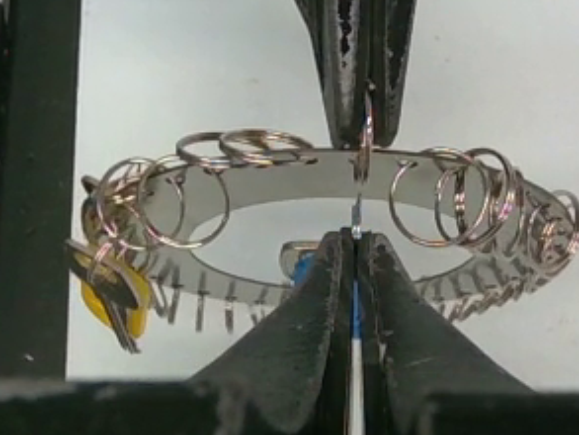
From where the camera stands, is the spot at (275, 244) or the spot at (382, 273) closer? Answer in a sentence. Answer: Looking at the spot at (275, 244) and the spot at (382, 273), the camera sits closer to the spot at (382, 273).
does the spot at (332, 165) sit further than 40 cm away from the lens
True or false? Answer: False
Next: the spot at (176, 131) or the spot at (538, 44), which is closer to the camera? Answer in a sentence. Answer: Between the spot at (176, 131) and the spot at (538, 44), the one more in the foreground is the spot at (176, 131).
